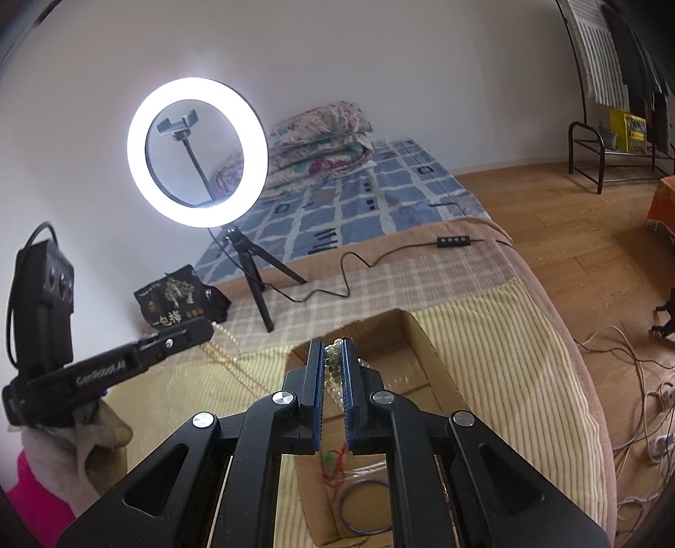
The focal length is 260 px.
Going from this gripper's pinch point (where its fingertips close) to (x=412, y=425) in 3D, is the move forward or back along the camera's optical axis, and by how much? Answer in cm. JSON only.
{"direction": "back", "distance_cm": 6.9}

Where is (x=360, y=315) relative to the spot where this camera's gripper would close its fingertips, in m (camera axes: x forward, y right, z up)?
(0.296, 0.045, -0.022)

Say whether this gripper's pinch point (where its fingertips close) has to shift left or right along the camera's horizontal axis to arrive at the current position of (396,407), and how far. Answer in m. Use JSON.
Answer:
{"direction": "right", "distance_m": 0.018}

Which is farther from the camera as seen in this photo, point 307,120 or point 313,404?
point 307,120

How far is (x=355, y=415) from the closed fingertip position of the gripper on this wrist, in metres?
0.060

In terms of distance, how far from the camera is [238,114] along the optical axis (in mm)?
266

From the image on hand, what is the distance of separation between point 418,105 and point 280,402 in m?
1.620

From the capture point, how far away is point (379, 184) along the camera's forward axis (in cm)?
85.9

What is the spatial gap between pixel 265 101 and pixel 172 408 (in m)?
1.560

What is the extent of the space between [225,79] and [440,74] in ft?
4.147

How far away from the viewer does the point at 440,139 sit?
1.314 meters

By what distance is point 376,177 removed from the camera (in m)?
0.925

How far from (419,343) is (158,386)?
0.529 meters

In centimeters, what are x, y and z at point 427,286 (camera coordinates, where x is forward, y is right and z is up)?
(41.9, 16.0, -0.9)

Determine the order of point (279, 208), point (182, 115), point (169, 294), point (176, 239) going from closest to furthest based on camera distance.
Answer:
point (182, 115) < point (169, 294) < point (176, 239) < point (279, 208)

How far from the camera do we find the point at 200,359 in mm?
471

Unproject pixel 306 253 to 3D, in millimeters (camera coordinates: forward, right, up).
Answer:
(673, -66, 70)

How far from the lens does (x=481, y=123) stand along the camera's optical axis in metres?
1.188

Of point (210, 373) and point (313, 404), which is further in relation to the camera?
point (210, 373)

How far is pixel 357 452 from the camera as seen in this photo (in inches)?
2.52

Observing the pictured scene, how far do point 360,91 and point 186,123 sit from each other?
1307mm

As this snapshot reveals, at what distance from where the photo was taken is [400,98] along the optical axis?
3.882 feet

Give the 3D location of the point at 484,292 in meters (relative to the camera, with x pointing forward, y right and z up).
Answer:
(0.350, 0.233, -0.019)

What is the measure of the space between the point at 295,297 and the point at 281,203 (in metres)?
0.669

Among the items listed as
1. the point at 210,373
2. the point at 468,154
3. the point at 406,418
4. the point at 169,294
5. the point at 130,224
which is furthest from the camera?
the point at 468,154

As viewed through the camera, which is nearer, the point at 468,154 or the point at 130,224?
the point at 130,224

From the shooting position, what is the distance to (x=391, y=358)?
1.087ft
